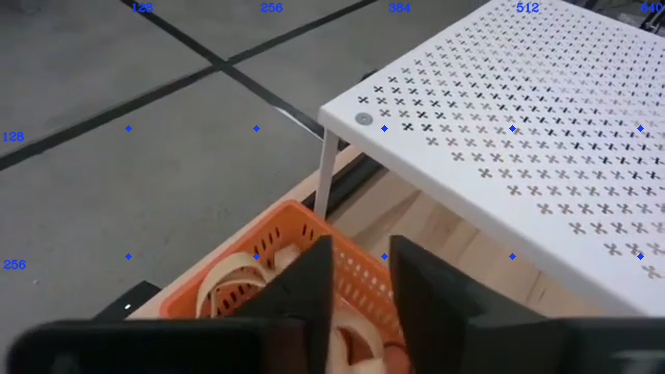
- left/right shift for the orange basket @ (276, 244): left 5.4 cm
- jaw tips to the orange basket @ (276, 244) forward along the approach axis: 12.6 cm
